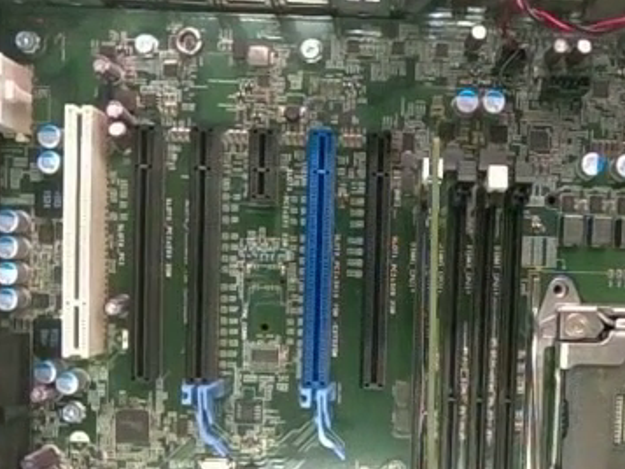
[INFO] the spot at pixel (384, 391) depth value: 246 mm
[INFO] depth to the spot at pixel (345, 298): 249 mm
[INFO] estimated depth of the spot at pixel (594, 237): 236 mm
[INFO] the spot at pixel (128, 90) camera range: 260 mm
